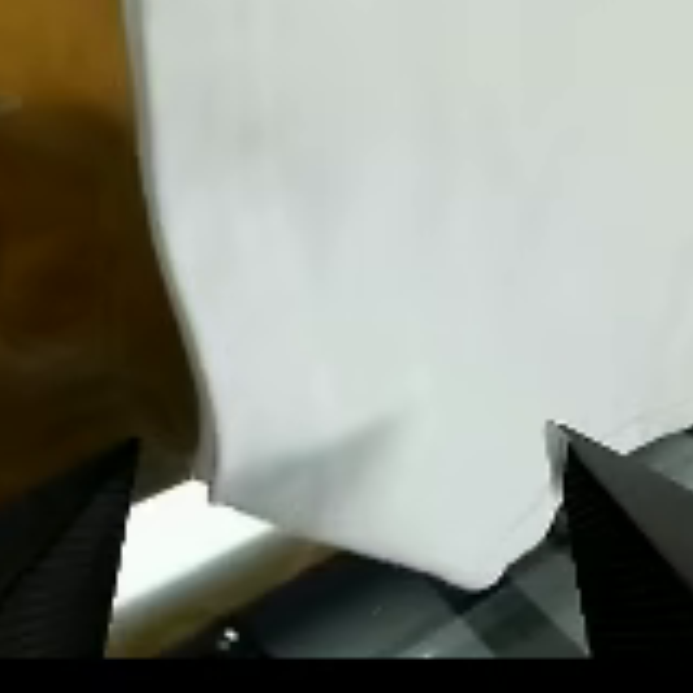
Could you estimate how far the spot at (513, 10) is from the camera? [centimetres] 21.0 centimetres.
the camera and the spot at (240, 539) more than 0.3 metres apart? No.
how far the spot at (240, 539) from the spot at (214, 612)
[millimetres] 20 millimetres.
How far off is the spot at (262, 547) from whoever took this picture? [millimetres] 235 millimetres.
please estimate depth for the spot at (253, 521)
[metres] 0.230 metres.
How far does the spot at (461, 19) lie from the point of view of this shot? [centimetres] 20.3 centimetres.
